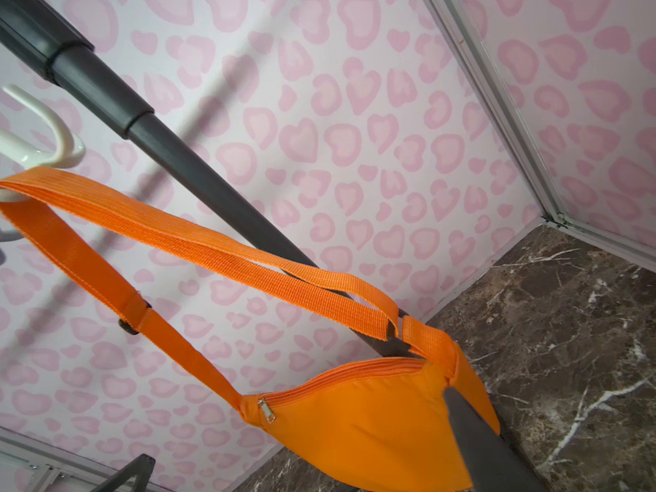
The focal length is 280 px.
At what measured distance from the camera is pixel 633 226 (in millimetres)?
402

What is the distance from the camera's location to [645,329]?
33.3cm

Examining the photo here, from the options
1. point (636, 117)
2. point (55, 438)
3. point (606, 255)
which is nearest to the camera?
point (636, 117)

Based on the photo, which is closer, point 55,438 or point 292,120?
point 292,120

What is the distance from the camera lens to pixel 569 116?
396 mm

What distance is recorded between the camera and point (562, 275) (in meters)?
0.479

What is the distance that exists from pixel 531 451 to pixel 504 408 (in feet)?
0.203

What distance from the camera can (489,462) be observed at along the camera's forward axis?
64 mm

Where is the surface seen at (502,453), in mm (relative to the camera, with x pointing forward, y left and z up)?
(67, -44, -48)

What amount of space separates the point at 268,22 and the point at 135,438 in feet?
2.942

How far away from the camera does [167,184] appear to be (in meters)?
0.574

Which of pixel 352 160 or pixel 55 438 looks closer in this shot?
pixel 352 160

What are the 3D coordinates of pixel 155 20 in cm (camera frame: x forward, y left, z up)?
(45.9, 26.6, 32.9)

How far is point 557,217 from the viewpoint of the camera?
21.87 inches

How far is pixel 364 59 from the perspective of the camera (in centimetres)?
44.7

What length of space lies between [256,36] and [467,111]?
1.193 ft

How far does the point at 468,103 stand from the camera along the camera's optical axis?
45.3 centimetres

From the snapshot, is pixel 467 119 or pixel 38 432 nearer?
pixel 467 119

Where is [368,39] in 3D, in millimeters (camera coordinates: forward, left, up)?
(433, -66, 303)

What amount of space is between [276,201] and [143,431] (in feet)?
2.036

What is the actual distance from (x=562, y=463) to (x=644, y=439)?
0.088 m

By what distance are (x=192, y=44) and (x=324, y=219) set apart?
0.347 meters

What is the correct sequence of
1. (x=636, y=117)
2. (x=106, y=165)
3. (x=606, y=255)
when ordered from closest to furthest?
(x=636, y=117) < (x=606, y=255) < (x=106, y=165)
